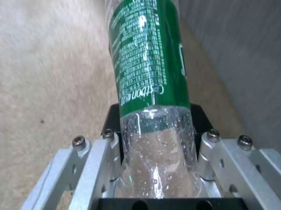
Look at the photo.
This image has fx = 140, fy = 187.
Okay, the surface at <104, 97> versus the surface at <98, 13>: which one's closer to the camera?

The surface at <104, 97>.

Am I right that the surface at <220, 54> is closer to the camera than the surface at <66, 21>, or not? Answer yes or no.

Yes.

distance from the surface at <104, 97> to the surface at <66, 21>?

229 millimetres.

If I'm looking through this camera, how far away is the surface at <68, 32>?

397 millimetres.

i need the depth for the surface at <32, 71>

332 millimetres.

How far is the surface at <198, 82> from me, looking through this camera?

328 millimetres.

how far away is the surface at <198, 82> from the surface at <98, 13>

328 millimetres.

